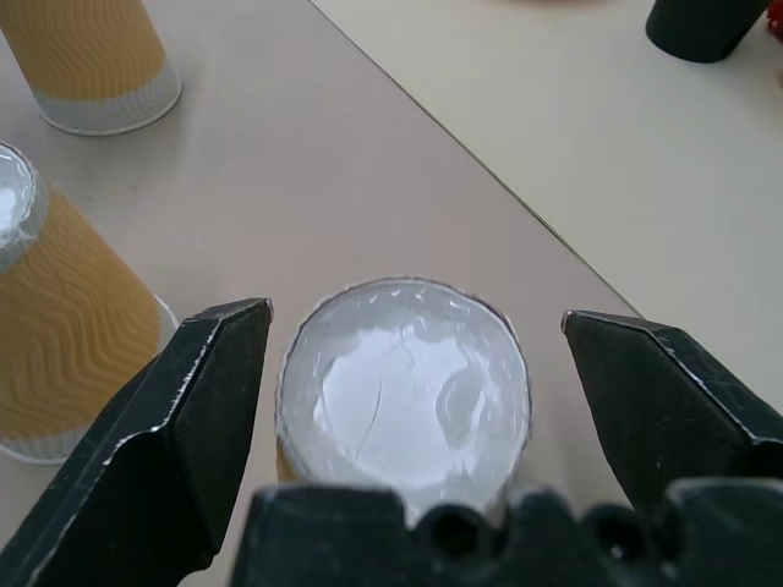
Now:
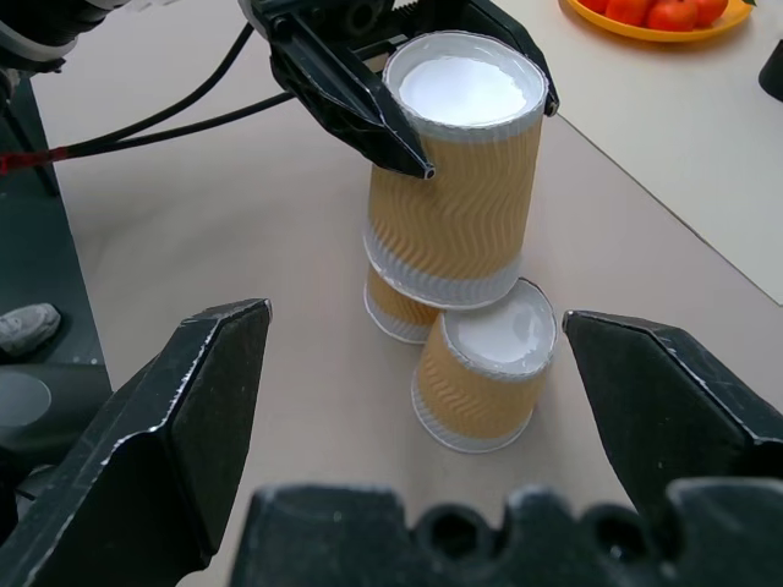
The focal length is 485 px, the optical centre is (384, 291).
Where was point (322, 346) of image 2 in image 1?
out of view
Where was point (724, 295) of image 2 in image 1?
hidden
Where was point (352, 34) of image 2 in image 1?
out of view
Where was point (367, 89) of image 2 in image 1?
out of view
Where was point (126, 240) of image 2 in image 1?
out of view
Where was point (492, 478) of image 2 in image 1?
out of view
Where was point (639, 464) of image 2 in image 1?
on the gripper
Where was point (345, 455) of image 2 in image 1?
out of view
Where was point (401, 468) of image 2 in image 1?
out of view
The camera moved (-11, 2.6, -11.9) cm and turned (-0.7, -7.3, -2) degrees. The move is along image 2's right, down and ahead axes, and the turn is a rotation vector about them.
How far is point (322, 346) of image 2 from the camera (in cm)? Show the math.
Same point in image 1: out of view, so can't triangulate
Depth ≈ 28.8 cm
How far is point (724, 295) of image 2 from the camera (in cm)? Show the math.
Same point in image 1: hidden, so can't triangulate
Depth ≈ 31.2 cm
